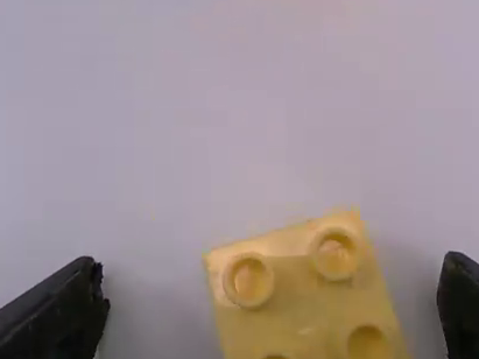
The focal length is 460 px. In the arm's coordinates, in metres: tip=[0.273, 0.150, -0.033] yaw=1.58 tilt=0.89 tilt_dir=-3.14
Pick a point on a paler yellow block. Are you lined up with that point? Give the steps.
Paler yellow block: at (307, 318)
Where the gripper would land if lowered straight down: (271, 281)
Gap right in the image ≈ 0.007 m
Gap up in the image ≈ -0.008 m
Image right, in the arm's axes = (cos(yaw), sin(yaw)) = (cos(1.58), sin(1.58)) = (-0.009, 1.000)
Image up, in the arm's axes = (-sin(yaw), cos(yaw)) = (-1.000, -0.009)
Move = gap right × image right + gap up × image up = 0.007 × (-0.009, 1.000) + (-0.008) × (-1.000, -0.009) = (0.008, 0.007) m
New position = tip + move = (0.273, 0.150) + (0.008, 0.007) = (0.281, 0.157) m
Distance to move = √(0.008² + 0.007²) = 0.011 m
Lined up (within 0.02 m)? 0.011 < 0.02, so yes
